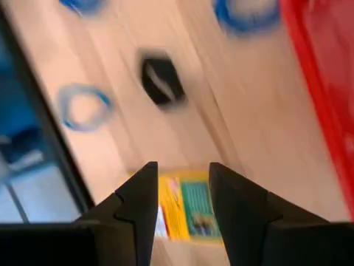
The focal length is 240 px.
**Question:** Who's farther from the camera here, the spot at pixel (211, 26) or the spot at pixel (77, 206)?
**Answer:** the spot at pixel (77, 206)

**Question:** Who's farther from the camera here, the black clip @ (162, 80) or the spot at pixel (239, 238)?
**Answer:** the black clip @ (162, 80)

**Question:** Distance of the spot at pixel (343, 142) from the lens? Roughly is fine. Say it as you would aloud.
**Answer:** seven inches

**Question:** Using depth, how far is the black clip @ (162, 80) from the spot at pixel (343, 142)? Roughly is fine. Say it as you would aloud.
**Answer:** six inches

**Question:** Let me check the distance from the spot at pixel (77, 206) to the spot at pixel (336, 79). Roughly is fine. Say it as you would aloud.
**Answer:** twelve inches

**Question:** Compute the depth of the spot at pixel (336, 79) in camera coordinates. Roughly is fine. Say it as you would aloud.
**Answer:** seven inches

